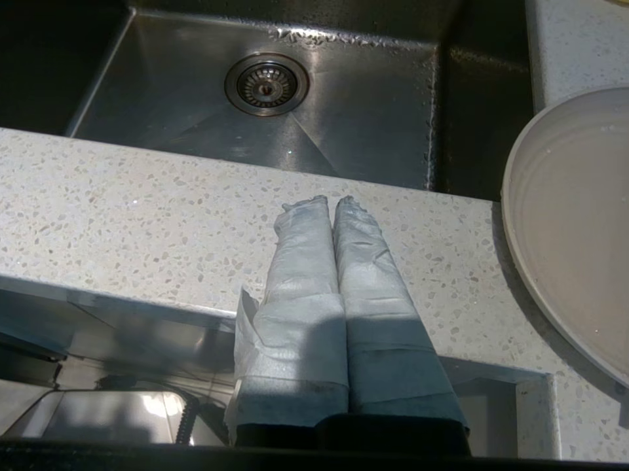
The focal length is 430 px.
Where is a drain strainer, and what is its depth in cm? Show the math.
Location: (267, 80)
Edge pixels: (225, 85), (307, 85)
Apparent span = 307 - 225 = 82 px
Real span ≈ 11.7 cm
Depth = focal length × real span / apparent span = 430 × 11.7 / 82 = 61.4 cm
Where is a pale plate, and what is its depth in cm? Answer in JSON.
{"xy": [593, 162], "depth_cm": 25.9}
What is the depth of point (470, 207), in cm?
26.0
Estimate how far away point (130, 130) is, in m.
0.572
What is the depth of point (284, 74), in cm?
60.8
